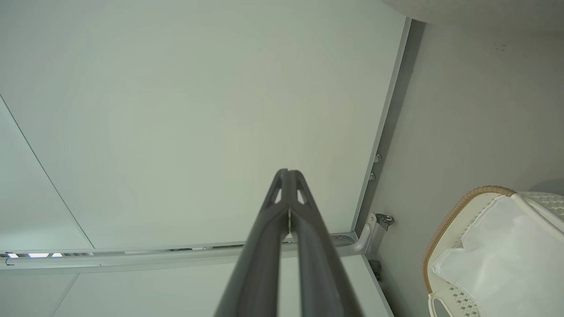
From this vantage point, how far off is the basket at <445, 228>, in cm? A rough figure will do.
41 centimetres
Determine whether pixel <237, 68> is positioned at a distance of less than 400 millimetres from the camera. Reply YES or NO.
NO
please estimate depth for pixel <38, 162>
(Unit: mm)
659 millimetres
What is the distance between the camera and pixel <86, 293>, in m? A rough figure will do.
0.72 metres
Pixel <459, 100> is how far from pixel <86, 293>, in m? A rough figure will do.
1.29 metres
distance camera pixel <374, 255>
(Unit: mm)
950 millimetres
